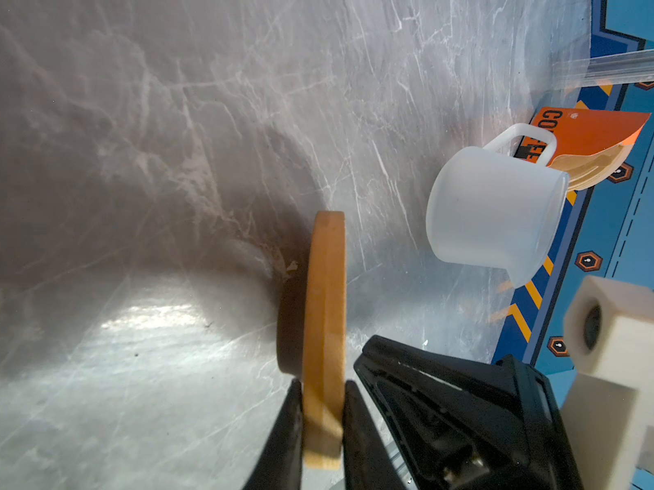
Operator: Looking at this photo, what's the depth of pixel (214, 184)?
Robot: 11.5 centimetres
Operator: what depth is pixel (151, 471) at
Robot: 13.0 centimetres
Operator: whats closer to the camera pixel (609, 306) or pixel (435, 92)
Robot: Pixel (609, 306)
